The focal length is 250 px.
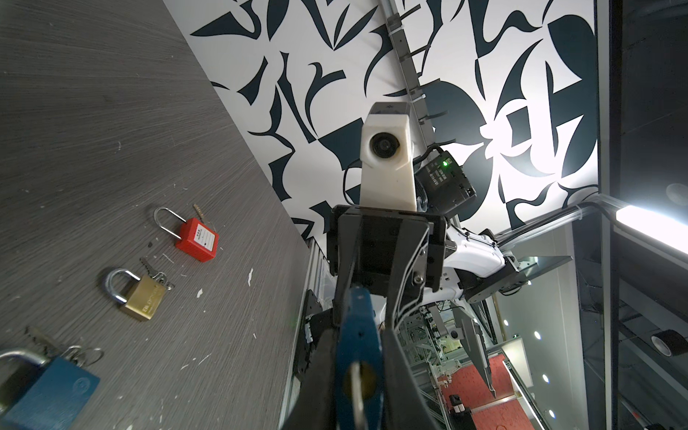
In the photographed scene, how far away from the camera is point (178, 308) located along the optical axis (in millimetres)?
298

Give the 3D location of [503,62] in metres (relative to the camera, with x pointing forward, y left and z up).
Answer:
(0.611, -0.420, 0.375)

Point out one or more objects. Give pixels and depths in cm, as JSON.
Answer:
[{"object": "key", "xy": [356, 390], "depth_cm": 6.9}]

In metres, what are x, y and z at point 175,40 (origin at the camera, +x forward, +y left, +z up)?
(0.494, 0.336, 0.327)

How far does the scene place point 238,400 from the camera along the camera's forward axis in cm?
32.9

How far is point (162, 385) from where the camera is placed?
256 millimetres

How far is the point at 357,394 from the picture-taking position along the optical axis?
0.226 feet

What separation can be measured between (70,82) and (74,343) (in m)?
0.252

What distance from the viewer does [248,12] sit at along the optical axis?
0.569 m

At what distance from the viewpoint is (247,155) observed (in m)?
0.606

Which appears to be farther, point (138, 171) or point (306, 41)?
point (306, 41)

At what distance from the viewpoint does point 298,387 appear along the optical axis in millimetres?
457

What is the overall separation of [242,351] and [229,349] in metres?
0.025

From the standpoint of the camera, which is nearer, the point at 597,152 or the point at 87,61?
the point at 87,61

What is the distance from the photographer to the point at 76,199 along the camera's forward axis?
0.798ft

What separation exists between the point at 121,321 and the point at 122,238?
0.079 m

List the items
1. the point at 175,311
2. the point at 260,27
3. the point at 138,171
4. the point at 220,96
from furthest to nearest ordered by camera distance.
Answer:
the point at 220,96 → the point at 260,27 → the point at 138,171 → the point at 175,311

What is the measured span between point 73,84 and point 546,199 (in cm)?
108.7
